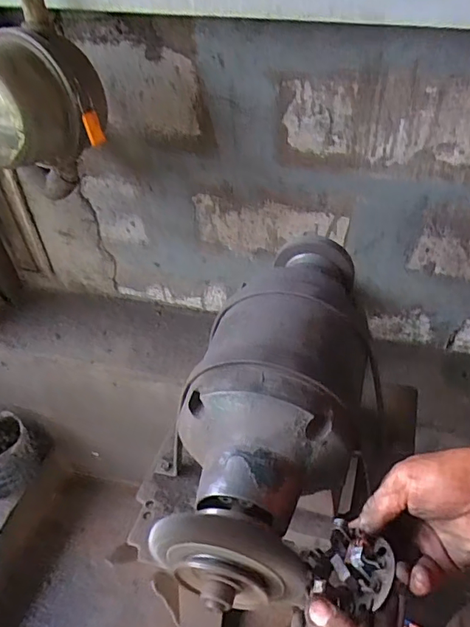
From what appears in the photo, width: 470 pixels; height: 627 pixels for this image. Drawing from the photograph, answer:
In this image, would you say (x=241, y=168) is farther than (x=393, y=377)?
No

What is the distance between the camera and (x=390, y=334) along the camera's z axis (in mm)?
1059

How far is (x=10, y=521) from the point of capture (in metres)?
1.286

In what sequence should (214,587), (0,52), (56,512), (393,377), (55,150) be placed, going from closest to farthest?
(214,587) < (0,52) < (55,150) < (393,377) < (56,512)

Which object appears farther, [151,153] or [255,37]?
[151,153]

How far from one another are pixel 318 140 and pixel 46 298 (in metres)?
0.767

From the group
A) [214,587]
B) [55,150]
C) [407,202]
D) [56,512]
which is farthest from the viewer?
[56,512]

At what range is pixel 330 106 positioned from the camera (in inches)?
30.59

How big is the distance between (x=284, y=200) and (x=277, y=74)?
0.222 m

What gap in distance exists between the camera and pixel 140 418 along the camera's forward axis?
118.6 cm

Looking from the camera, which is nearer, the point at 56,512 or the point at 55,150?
the point at 55,150

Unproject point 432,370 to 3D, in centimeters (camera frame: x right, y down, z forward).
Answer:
(41.7, 11.9, 98.8)

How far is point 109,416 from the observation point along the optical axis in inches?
48.22

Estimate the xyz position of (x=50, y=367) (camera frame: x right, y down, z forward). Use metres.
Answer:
(-0.414, 0.122, 1.146)

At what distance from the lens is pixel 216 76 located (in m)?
0.788

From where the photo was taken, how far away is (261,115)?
81.7 cm

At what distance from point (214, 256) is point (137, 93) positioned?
1.137 ft

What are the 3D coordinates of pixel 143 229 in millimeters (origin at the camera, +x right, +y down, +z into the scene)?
(-191, -178, 1050)

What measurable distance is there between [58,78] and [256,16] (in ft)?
0.885

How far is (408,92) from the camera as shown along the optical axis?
2.397 feet

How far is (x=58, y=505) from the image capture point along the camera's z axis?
138.0 centimetres

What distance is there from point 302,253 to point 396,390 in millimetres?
237

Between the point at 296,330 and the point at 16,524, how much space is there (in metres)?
1.183
